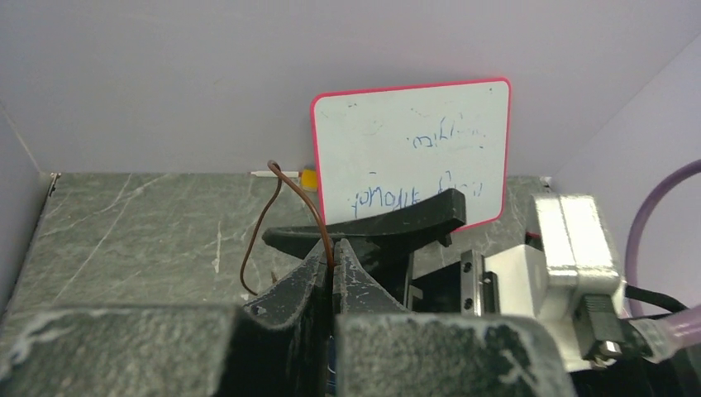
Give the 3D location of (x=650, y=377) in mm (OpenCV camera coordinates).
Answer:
(136, 80, 160)

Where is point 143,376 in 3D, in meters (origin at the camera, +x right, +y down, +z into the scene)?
(-0.018, 0.015, 0.030)

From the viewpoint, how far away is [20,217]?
577mm

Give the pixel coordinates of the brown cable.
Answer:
(259, 223)

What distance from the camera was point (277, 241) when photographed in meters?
0.222

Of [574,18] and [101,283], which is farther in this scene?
[574,18]

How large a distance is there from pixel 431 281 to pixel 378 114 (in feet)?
1.422

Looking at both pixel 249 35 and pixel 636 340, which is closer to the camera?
pixel 636 340

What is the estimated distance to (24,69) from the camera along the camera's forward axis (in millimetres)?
509

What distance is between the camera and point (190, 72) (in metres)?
0.560

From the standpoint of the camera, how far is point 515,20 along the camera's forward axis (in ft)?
1.947

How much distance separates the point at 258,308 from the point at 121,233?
65.1 centimetres

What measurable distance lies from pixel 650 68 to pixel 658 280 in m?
0.444

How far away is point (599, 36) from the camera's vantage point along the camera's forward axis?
64.8 centimetres

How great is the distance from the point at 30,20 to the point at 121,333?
63.5cm

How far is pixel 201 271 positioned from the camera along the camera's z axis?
602 mm

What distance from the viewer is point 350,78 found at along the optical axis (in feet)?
2.045

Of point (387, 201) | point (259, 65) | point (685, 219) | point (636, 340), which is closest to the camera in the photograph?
point (636, 340)
